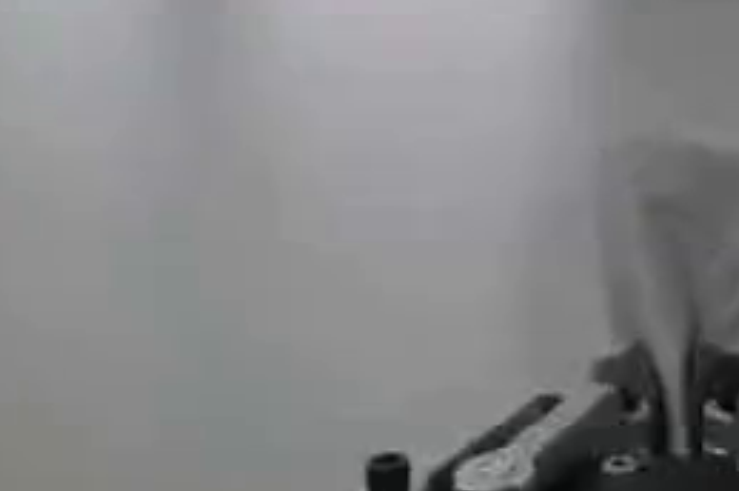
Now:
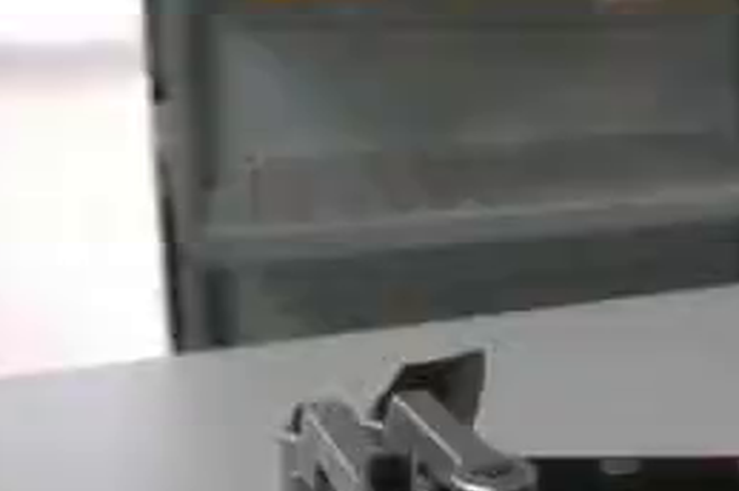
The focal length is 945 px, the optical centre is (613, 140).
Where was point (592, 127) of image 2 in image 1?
out of view
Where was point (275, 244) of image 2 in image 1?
out of view
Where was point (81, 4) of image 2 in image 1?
out of view
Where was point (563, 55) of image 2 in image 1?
out of view
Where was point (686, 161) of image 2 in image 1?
out of view
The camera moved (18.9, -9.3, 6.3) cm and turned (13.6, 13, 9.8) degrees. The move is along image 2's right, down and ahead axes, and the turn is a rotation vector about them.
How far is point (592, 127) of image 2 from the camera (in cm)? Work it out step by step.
In image 1: out of view, so can't triangulate
Depth: about 162.2 cm
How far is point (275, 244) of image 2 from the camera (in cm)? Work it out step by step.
In image 1: out of view, so can't triangulate
Depth: about 108.9 cm
